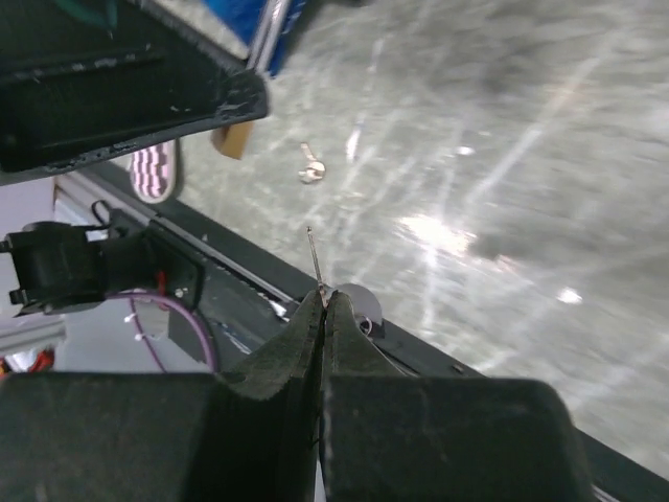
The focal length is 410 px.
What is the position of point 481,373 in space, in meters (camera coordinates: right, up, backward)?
(0.093, -0.084, -0.274)

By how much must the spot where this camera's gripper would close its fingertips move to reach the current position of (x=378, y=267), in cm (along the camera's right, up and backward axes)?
(3.3, 0.5, -16.1)

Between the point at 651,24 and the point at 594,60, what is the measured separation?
2.6 cm

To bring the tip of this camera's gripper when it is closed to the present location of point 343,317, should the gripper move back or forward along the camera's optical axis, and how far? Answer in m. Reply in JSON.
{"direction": "back", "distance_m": 0.035}

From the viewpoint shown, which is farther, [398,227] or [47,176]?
[398,227]

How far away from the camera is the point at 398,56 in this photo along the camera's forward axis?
27.9cm

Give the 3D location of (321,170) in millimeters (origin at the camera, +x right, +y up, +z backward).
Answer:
(-17, 63, -331)

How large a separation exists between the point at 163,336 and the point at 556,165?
0.47 m

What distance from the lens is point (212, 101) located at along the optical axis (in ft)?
0.43

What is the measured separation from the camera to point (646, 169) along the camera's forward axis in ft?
0.68

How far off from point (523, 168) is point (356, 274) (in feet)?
0.47

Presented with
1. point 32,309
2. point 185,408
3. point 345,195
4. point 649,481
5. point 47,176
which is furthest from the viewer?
point 32,309

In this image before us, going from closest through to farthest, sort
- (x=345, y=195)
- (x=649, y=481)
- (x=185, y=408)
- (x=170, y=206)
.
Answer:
1. (x=185, y=408)
2. (x=649, y=481)
3. (x=345, y=195)
4. (x=170, y=206)

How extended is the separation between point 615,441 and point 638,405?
0.03 metres

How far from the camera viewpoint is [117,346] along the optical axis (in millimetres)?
596

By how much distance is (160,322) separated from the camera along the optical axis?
1.659ft

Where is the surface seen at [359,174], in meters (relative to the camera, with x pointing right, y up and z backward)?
(0.013, 0.056, -0.310)

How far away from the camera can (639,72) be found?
8.00 inches

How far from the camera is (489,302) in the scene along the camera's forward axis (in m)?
0.26

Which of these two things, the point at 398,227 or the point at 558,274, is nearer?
the point at 558,274

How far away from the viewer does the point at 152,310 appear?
1.680 feet

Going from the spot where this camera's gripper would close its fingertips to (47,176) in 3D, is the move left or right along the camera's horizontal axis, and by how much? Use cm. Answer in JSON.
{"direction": "left", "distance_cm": 7.5}

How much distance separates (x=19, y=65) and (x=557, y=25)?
243 millimetres

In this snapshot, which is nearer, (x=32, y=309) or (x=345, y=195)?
(x=345, y=195)

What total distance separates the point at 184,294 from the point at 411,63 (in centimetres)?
33.8

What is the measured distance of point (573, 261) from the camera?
0.23 meters

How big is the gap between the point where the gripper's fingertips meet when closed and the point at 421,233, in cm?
15.2
